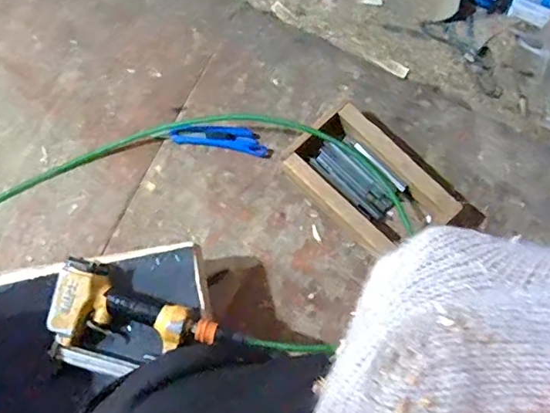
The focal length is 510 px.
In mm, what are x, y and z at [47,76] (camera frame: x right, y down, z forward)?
(-369, -211, 827)

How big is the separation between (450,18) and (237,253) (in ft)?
1.710

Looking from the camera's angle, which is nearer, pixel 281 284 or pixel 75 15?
pixel 281 284

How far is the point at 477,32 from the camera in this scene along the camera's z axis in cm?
83.5

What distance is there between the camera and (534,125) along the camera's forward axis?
0.804 metres

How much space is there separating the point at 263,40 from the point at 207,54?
9.5cm

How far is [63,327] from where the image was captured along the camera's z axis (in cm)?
60.8

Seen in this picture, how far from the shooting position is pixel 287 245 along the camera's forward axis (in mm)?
783

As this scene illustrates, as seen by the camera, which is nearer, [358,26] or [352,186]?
[352,186]

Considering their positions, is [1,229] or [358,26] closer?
[1,229]

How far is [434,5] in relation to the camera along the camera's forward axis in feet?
2.869

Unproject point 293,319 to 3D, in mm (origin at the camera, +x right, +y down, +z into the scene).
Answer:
(28, 170, 760)

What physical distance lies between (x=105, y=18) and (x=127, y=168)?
259 mm

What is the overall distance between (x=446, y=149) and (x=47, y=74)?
2.135 feet

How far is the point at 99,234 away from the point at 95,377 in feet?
0.777

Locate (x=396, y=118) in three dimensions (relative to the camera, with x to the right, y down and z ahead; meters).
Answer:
(0.194, -0.140, 0.817)

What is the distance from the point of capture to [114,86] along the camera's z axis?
0.825 meters

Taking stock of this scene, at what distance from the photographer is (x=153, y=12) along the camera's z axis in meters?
0.861

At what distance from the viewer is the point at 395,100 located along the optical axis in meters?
0.818

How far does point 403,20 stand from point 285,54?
0.211m

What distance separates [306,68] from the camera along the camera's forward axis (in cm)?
84.2
